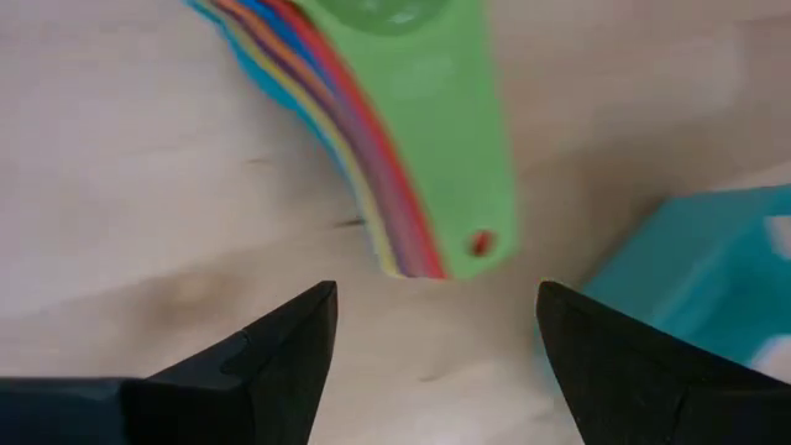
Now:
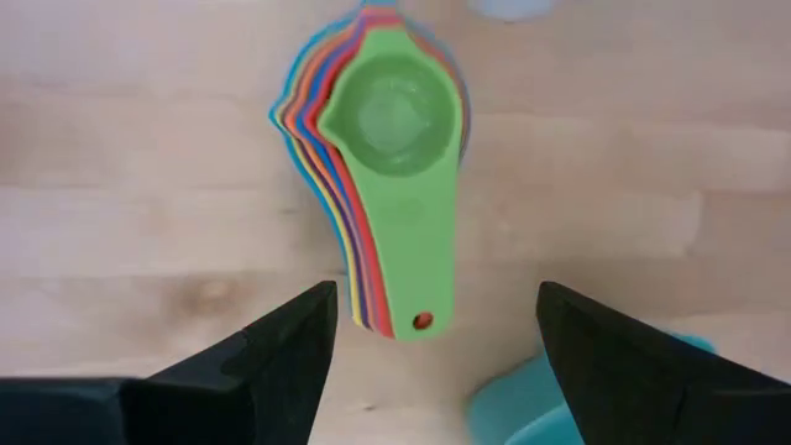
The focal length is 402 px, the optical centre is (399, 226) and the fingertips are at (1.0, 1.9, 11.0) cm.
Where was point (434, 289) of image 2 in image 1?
[490, 197]
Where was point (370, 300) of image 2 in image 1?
[405, 233]
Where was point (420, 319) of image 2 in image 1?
[481, 241]
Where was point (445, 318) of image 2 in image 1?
[511, 234]
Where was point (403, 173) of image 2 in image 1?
[408, 27]
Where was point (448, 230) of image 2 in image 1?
[492, 102]
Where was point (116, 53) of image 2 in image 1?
out of view
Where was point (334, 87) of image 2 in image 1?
out of view
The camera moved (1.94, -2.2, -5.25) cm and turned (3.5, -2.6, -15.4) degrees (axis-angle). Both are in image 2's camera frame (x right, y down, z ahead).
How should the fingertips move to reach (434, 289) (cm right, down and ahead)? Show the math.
Same point in image 1: (490, 197)
Lens distortion: small
With the camera's turn undone = (490, 197) rotated by (-3.5, 2.6, 15.4) degrees = (510, 249)
Disparity in x = 510 - 434 = 76 px
Pixels from centre = 510 - 399 = 111 px
Depth = (focal length · move right - pixels from centre · move ahead) / disparity = (402 · 1.94 - 111 · (-5.25)) / 76 = (779.88 - (-582.75)) / 76 = 1362.63 / 76 = 17.9 cm
Right of the camera = (x - centre x) · depth / focal length = (434 - 399) · 17.9 / 402 = 1.6 cm
Down from the camera = (y - centre y) · depth / focal length = (289 - 226) · 17.9 / 402 = 2.8 cm
From the fingertips = (right, down, depth) - fingertips = (1.6, 2.8, 17.9) - (1.0, 1.9, 11.0) = (0.6, 0.9, 6.9) cm
Between the fingers? no
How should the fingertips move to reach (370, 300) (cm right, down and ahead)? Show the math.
Same point in image 1: (405, 233)
Lens distortion: small
With the camera's turn undone = (405, 233) rotated by (-3.5, 2.6, 15.4) degrees = (418, 261)
Disparity in x = 418 - 370 = 48 px
Pixels from centre = 418 - 399 = 19 px
Depth = (focal length · move right - pixels from centre · move ahead) / disparity = (402 · 1.94 - 19 · (-5.25)) / 48 = (779.88 - (-99.75)) / 48 = 879.63 / 48 = 18.3 cm
Right of the camera = (x - centre x) · depth / focal length = (370 - 399) · 18.3 / 402 = -1.3 cm
Down from the camera = (y - centre y) · depth / focal length = (300 - 226) · 18.3 / 402 = 3.4 cm
From the fingertips = (right, down, depth) - fingertips = (-1.3, 3.4, 18.3) - (1.0, 1.9, 11.0) = (-2.3, 1.5, 7.3) cm
Between the fingers? no
